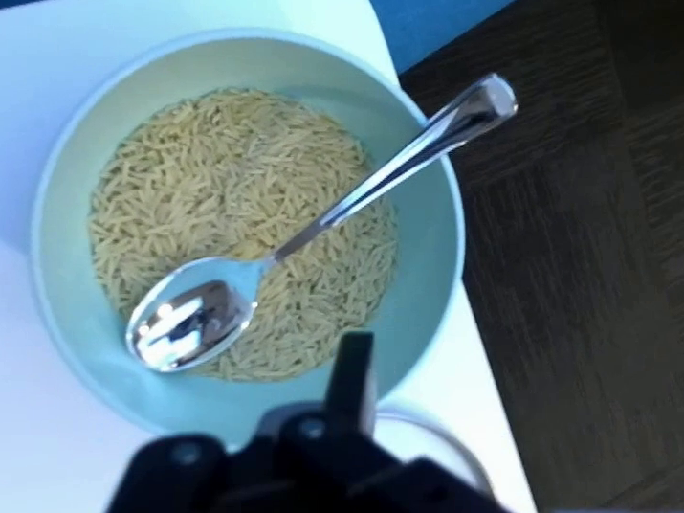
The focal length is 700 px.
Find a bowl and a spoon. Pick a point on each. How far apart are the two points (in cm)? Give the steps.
Bowl: pixel (269, 60), depth ~ 25.6 cm
Spoon: pixel (192, 314), depth ~ 26.5 cm
Offset across the image ~ 9.8 cm
Depth offset = 26.5 - 25.6 = 0.9 cm
Total distance = sqrt(offset across the image**2 + depth offset**2) = sqrt(9.8**2 + 0.9**2) = 9.8 cm
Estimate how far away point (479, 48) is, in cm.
102.3
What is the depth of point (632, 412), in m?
1.235
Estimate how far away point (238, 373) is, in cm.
29.0
